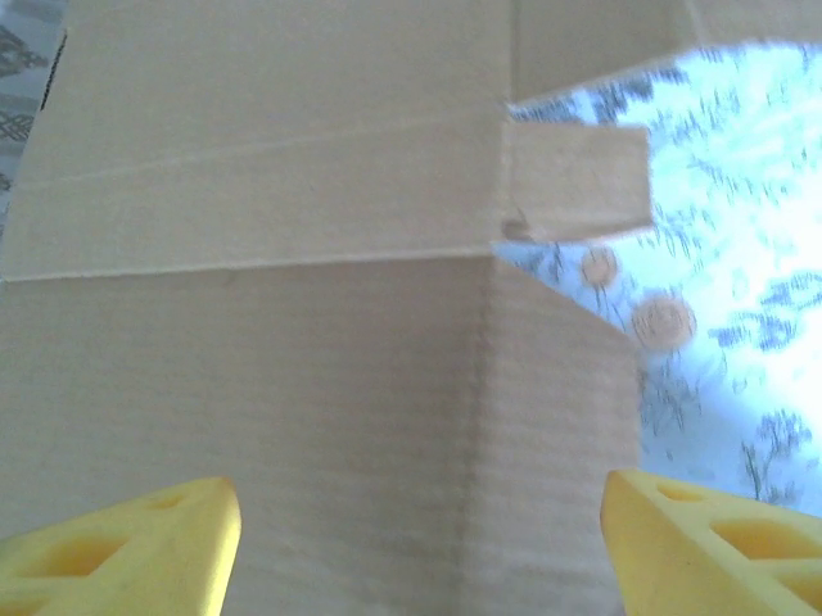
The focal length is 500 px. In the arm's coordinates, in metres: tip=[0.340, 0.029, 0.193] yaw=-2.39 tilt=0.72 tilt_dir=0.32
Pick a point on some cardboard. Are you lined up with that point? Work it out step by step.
Cardboard: pixel (258, 294)
Spot straight below the gripper: (565, 397)
Offset right in the image ≈ -0.115 m
Offset up in the image ≈ 0.025 m
Image right, in the arm's axes = (cos(yaw), sin(yaw)) = (cos(-2.39), sin(-2.39)) = (-0.731, -0.683)
Image up, in the arm's axes = (-sin(yaw), cos(yaw)) = (0.683, -0.731)
Move = offset right · image right + offset up · image up = -0.115 · (-0.731, -0.683) + 0.025 · (0.683, -0.731) = (0.101, 0.060) m
Goal = tip + move = (0.340, 0.029) + (0.101, 0.060) = (0.441, 0.089) m
Length of the move = √(0.101² + 0.060²) = 0.117 m
Lined up (within 0.02 m)? 0.117 ≥ 0.02, so no
